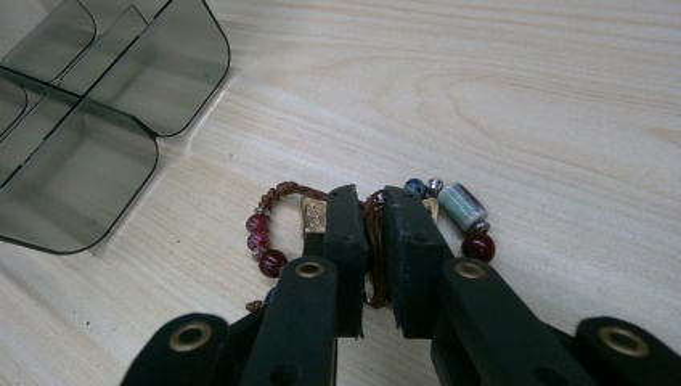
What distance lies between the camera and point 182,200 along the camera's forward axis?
151 millimetres

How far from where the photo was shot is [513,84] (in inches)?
5.43

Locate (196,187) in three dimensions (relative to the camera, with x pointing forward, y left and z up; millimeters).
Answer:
(153, 63, 2)

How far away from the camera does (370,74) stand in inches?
6.23

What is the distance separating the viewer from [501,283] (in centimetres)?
6.4

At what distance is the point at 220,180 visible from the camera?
0.151m

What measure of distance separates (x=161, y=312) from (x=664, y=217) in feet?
0.558

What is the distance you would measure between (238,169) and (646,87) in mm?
158

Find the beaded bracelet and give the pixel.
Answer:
[265, 242]

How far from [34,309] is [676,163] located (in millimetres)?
243

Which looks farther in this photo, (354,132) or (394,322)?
(354,132)

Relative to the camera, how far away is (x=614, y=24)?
0.458 feet

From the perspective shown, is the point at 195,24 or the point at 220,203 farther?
the point at 195,24

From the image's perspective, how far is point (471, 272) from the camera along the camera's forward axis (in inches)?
2.67

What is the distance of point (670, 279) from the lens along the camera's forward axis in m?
0.097

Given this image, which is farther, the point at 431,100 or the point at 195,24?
the point at 195,24

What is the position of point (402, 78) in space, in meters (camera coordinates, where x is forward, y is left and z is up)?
(0.153, -0.027, 0.050)

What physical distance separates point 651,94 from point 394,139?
0.091m

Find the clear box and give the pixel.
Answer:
(89, 121)
